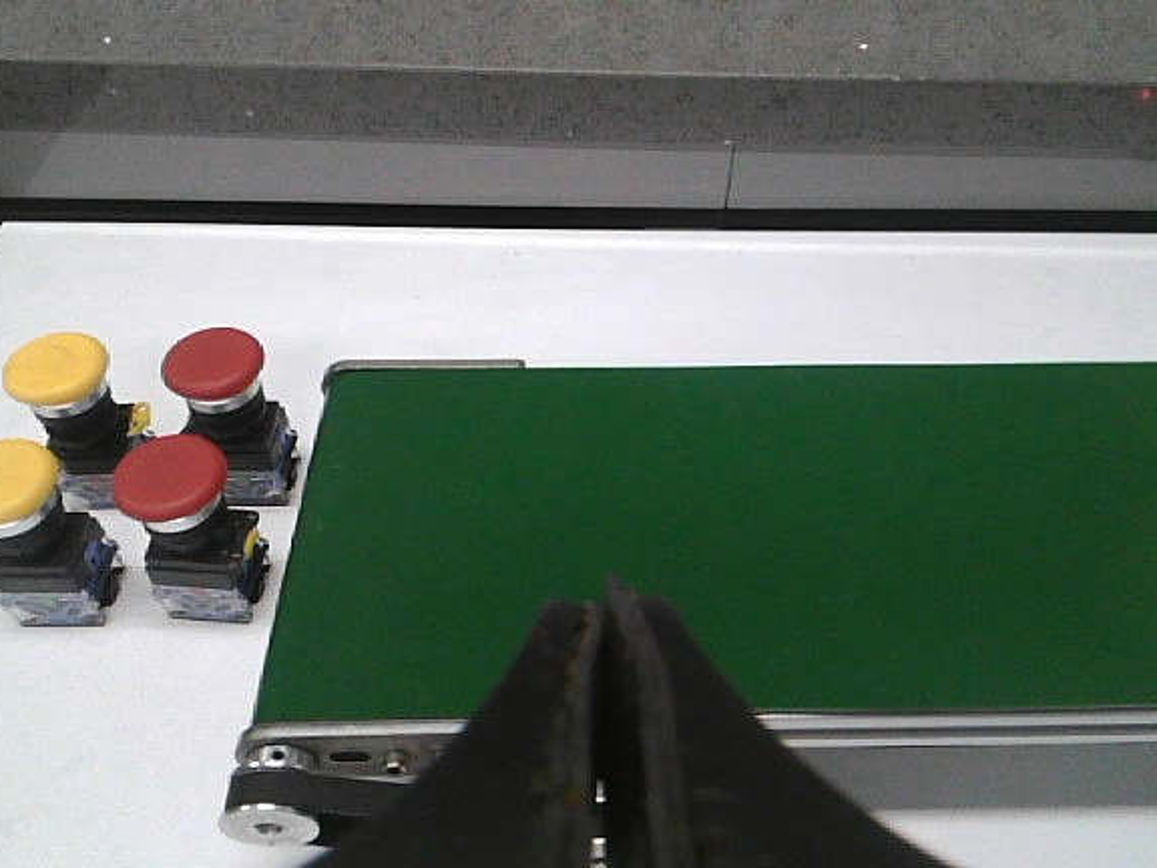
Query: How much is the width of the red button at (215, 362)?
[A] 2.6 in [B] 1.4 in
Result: B
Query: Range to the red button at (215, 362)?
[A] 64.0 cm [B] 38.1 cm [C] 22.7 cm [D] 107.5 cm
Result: B
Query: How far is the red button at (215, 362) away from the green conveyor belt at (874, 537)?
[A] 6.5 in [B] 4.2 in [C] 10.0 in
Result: C
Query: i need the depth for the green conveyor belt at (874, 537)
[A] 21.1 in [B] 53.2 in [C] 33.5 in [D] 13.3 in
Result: D
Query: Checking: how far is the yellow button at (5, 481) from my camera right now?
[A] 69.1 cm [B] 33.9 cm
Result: B
